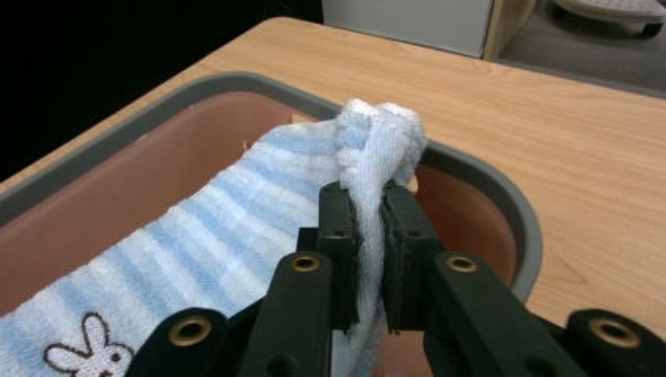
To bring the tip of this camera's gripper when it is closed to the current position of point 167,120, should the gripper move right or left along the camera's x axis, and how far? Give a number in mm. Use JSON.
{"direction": "left", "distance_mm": 101}

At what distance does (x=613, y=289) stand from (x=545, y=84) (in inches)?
7.43

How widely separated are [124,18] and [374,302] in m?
1.277

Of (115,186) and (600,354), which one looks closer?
(600,354)

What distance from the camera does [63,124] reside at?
1048 mm

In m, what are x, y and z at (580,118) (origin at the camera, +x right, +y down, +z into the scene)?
(0.191, -0.054, 0.261)

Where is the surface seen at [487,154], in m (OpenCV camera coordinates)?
(0.113, -0.024, 0.248)

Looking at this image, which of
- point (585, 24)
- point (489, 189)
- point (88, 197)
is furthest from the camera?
point (585, 24)

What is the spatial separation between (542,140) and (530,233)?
0.586ft

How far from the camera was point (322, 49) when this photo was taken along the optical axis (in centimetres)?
38.2

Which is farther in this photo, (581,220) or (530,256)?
(581,220)

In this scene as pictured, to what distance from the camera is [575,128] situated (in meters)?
0.255

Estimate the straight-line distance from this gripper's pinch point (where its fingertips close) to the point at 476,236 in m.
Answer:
0.058

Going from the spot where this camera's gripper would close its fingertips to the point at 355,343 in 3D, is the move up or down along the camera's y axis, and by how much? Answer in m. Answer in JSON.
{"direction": "down", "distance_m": 0.033}

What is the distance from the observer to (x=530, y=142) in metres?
0.252

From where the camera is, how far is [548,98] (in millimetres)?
281

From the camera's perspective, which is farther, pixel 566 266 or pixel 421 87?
pixel 421 87

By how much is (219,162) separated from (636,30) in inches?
70.83

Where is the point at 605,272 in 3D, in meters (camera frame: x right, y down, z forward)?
(0.148, 0.046, 0.183)

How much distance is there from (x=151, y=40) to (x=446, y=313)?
1343mm

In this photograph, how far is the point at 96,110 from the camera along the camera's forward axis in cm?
110.4

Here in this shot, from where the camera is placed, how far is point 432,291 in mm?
69

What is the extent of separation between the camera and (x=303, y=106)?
17.7 cm

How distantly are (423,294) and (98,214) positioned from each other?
179 mm

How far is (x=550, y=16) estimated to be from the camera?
1.499m

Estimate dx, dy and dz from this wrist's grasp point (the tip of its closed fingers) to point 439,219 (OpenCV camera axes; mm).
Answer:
(39, 7, 40)

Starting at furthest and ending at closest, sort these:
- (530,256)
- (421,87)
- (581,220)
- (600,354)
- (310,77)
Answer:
1. (310,77)
2. (421,87)
3. (581,220)
4. (530,256)
5. (600,354)
